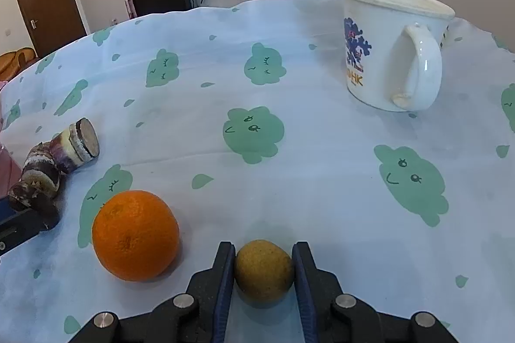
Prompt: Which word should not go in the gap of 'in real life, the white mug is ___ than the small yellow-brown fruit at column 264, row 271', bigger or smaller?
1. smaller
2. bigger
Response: 1.

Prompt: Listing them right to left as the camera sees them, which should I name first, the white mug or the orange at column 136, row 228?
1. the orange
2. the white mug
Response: 2.

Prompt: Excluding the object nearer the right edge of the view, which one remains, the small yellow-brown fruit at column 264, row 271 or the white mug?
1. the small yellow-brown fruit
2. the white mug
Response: 1.

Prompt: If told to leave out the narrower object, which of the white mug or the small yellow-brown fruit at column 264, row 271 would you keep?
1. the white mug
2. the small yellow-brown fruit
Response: 1.

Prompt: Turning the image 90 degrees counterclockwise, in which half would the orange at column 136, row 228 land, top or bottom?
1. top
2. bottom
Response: 2.

